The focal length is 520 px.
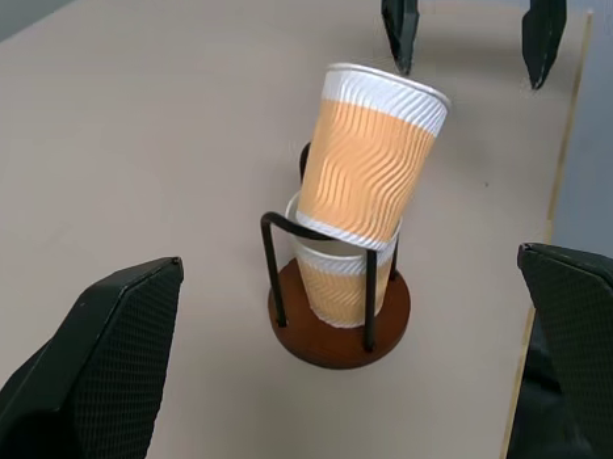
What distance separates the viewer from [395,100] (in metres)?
0.254

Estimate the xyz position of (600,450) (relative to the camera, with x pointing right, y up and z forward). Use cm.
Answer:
(4.5, -3.4, 8.1)

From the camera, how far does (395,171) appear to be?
0.885ft

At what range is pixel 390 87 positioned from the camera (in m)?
0.252

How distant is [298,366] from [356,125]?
16.8 cm

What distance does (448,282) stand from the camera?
38.6cm

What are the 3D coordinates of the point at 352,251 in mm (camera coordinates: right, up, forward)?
(26, -12, 298)

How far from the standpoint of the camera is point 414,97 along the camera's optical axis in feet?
0.837

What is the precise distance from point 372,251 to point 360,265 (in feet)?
0.054

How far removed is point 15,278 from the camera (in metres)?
0.411

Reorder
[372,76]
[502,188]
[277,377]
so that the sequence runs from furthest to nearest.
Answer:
[502,188] > [277,377] > [372,76]

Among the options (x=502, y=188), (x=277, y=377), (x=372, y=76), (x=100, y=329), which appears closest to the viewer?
(x=100, y=329)

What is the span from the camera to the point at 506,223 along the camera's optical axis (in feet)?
1.383

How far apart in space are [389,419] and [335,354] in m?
0.051

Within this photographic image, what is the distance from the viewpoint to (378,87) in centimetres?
25.3

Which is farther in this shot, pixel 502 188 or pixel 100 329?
pixel 502 188

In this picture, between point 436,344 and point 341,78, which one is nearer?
point 341,78

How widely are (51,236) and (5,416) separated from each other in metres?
0.422

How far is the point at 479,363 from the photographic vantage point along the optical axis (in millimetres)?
342

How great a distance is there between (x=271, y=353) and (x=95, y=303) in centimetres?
28.5

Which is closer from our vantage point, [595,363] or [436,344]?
[595,363]

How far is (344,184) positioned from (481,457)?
0.581ft

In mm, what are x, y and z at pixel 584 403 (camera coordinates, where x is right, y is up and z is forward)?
(45, -28, 85)
